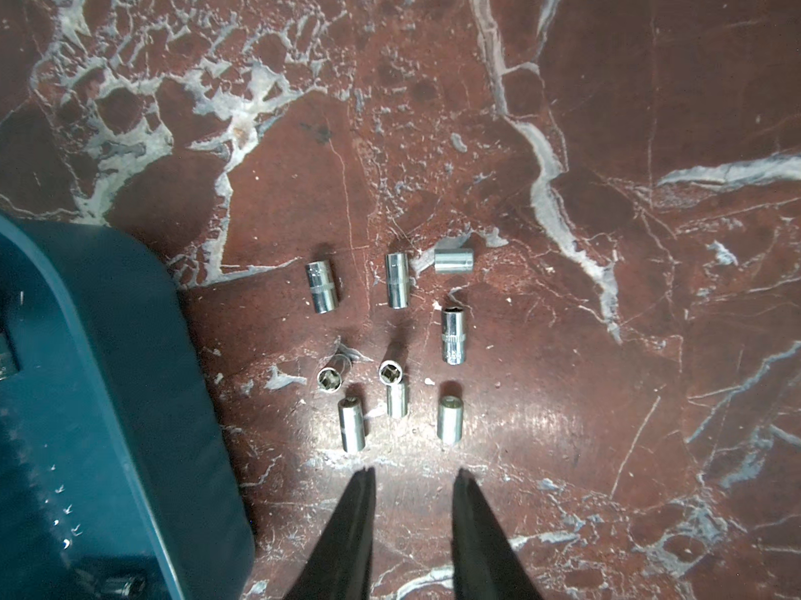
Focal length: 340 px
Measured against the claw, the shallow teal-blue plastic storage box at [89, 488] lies left.
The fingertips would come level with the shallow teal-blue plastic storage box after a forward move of 8.1 cm.
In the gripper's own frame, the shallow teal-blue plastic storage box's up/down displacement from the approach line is 11.8 cm down.
